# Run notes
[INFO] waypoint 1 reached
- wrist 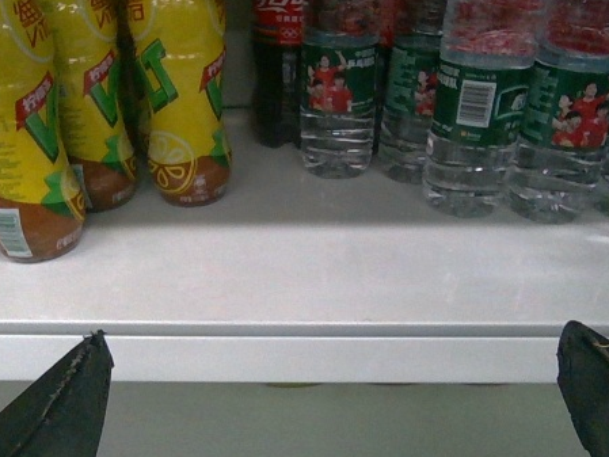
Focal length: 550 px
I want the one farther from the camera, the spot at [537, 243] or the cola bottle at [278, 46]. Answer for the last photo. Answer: the cola bottle at [278, 46]
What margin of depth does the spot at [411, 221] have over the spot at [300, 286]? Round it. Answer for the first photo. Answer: about 7 cm
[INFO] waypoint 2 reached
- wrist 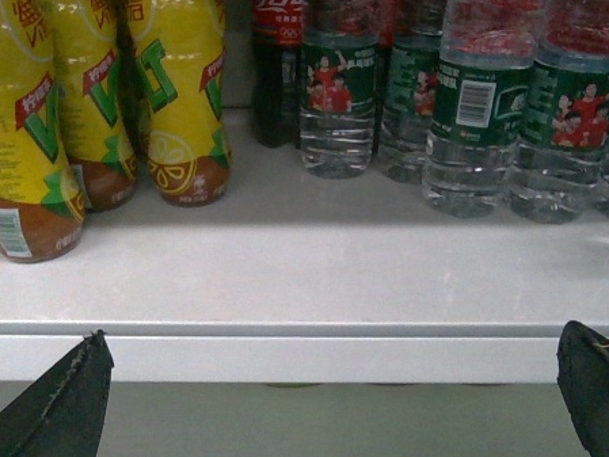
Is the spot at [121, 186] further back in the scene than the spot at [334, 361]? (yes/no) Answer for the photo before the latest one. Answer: yes
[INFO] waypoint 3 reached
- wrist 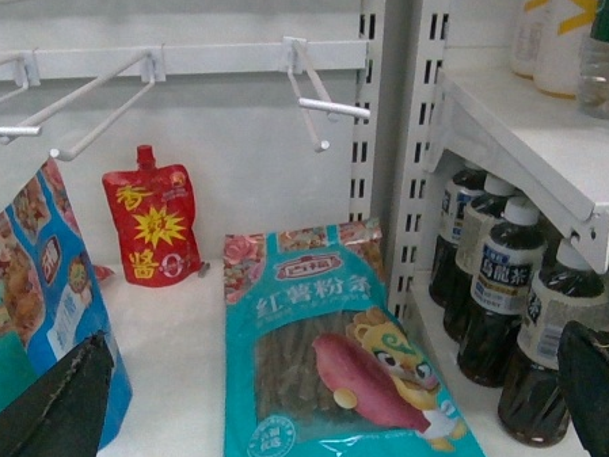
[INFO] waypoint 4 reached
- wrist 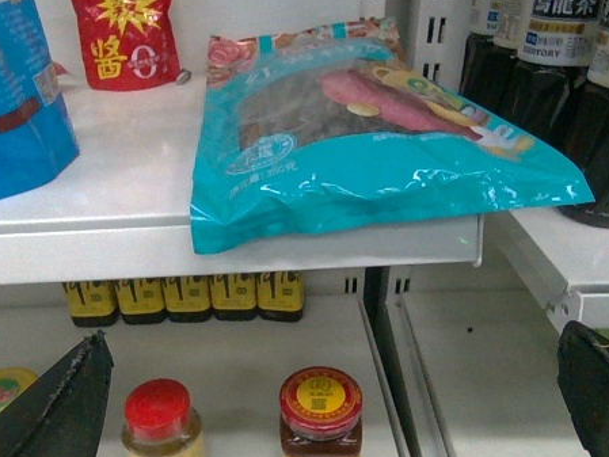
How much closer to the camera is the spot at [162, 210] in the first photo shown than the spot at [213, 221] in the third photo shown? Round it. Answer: 27 cm
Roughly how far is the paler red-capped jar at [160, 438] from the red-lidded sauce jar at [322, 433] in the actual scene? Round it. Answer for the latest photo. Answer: about 13 cm
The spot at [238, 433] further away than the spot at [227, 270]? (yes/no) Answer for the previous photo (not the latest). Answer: no
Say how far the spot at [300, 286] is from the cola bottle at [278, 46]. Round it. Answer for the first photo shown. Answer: about 24 cm
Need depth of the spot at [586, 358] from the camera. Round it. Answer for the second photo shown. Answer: about 9 cm
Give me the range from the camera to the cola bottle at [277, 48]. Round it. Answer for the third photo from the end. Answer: about 48 cm
